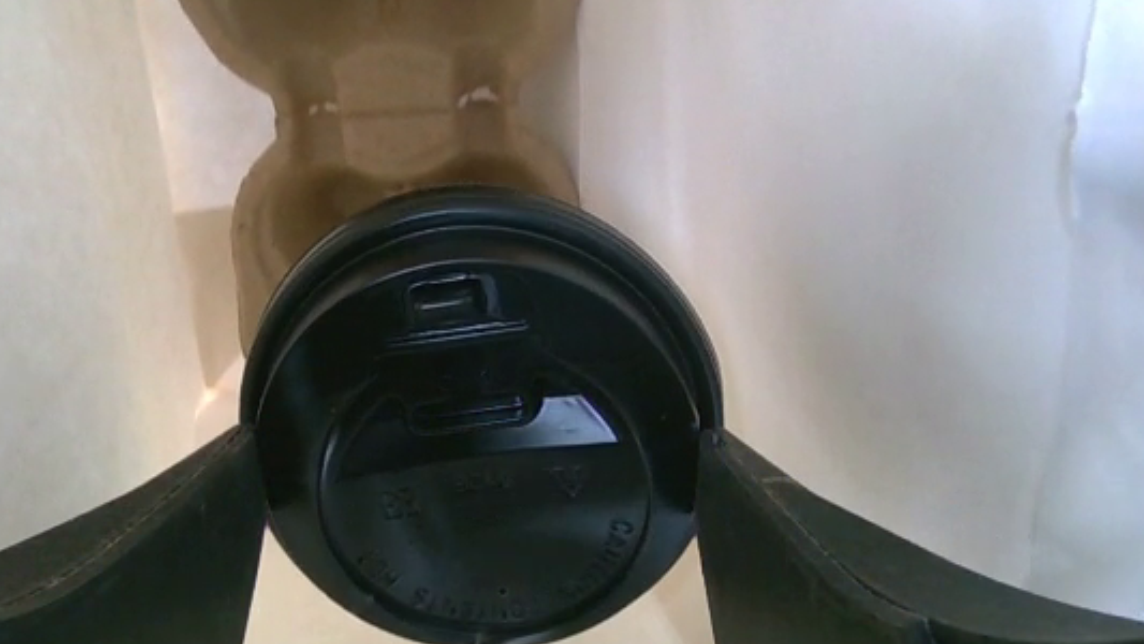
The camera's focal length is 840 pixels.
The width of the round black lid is 76 mm.
